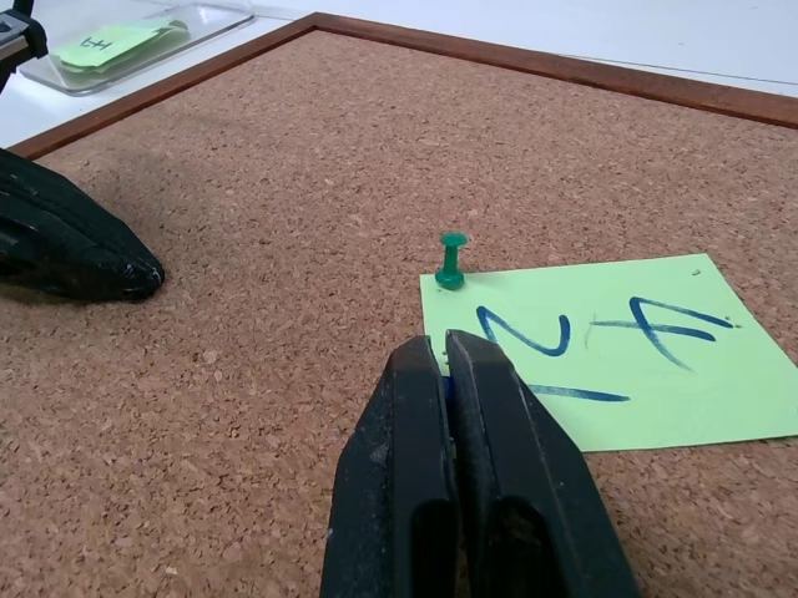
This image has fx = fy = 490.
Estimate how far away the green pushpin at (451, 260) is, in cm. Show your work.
True size ≈ 1.5 cm
Edge pixels: (448, 289), (455, 232)
Size in pixels = √((455 - 448)² + (289 - 232)²) = 57 px
Distance = focal length · true size / size in pixels = 490 · 1.5 / 57 = 12.9 cm
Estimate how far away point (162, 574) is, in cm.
8.8
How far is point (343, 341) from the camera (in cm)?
12.1
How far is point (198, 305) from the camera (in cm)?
13.5
